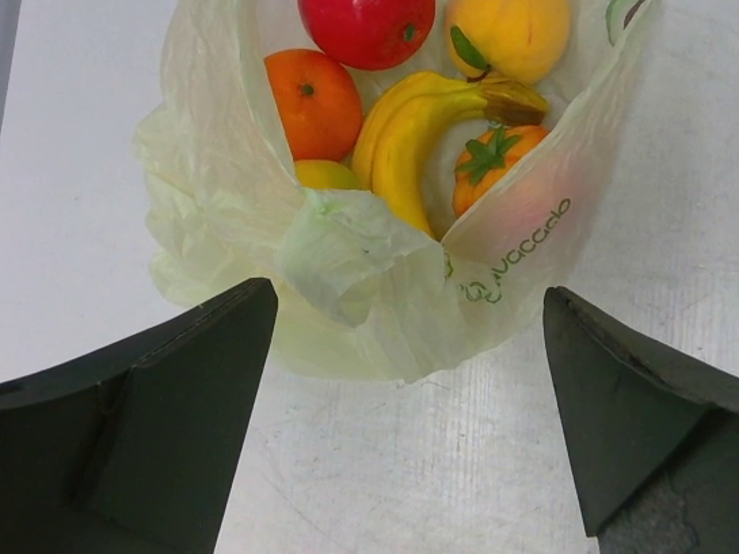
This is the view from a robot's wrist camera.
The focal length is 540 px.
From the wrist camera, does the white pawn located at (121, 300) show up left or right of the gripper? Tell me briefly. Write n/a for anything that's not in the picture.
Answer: n/a
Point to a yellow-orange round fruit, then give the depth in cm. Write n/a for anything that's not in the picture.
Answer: (509, 19), 30.9 centimetres
